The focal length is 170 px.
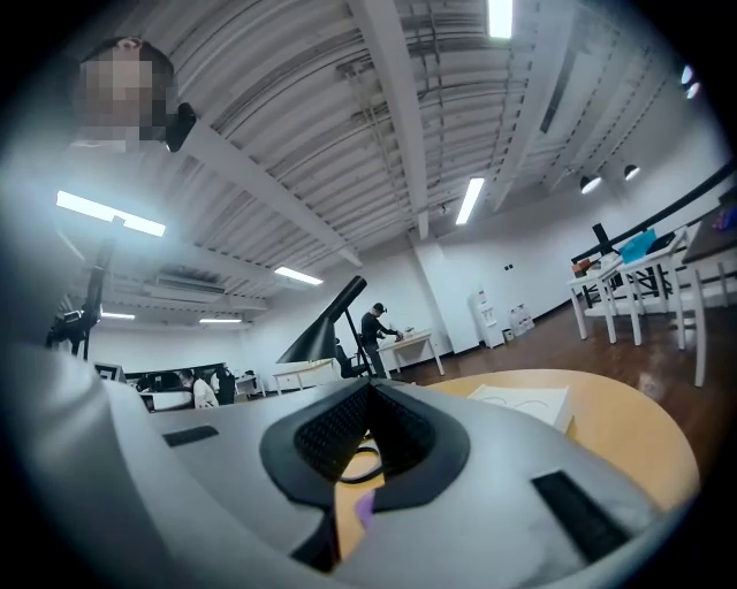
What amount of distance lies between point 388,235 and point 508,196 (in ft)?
10.027

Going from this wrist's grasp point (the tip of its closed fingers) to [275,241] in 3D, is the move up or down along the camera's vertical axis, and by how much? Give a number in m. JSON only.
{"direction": "up", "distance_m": 0.915}

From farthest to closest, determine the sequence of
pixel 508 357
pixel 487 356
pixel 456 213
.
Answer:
pixel 456 213 → pixel 487 356 → pixel 508 357

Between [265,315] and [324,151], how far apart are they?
4902 mm

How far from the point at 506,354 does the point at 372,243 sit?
3.348 meters

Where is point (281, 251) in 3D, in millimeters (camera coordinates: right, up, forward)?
(-1680, 753, 3041)

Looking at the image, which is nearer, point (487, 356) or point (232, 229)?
point (232, 229)

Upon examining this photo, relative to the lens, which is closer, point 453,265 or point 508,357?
point 508,357

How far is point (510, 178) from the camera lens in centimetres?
214.6

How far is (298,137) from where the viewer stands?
1.305 meters

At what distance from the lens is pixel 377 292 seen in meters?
3.933

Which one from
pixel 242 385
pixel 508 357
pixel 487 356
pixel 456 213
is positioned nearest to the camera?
pixel 508 357

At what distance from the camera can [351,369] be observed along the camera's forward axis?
320.0 cm

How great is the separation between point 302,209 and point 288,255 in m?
1.413

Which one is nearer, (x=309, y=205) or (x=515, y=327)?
(x=309, y=205)

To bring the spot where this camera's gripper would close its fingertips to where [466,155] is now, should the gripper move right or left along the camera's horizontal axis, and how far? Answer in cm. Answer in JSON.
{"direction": "right", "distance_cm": 142.5}

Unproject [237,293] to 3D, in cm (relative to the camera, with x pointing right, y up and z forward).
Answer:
(-354.5, -8.0, 399.2)

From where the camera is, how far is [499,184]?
97.88 inches

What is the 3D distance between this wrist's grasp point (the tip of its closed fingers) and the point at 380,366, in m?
3.052

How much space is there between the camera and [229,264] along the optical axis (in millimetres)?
2537

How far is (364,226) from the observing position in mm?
3160

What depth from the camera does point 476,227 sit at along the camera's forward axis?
3352 millimetres

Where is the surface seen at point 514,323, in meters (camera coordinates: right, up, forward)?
(2.766, -0.634, 2.743)

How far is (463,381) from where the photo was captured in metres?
0.649

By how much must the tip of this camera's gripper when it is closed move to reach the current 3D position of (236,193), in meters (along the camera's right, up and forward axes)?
(-1.579, 1.210, 1.493)

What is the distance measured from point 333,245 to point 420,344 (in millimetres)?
2674

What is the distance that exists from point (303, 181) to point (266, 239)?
50.46 inches
